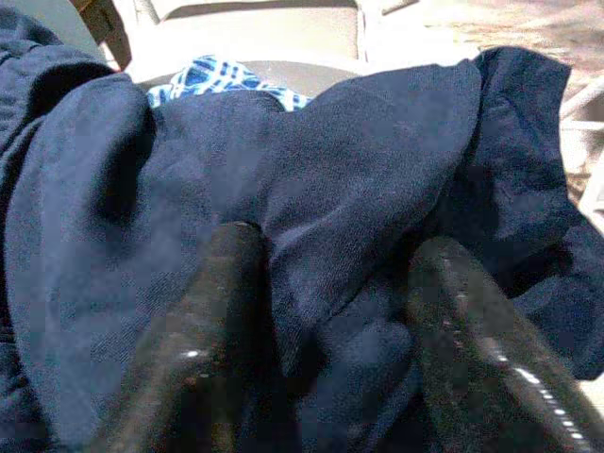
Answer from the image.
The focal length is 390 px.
Under 2 inches from the camera, the navy garment located at (359,169)?
A) Yes B) No
-> B
How much distance separates the camera from the spot at (173,384)?
A) 1 inch B) 2 inches
-> B
Is the distance from the camera to the spot at (7,309) smaller than the distance from the camera to the spot at (278,120)?
A) No B) Yes
-> A
What is the depth separation between the spot at (62,162) and the spot at (472,38), the farther of the two?
A) 44 inches B) 21 inches C) 10 inches D) 5 inches
-> A
does the spot at (447,276) sit further than 3.8 inches away from the lens
A) Yes B) No
-> B
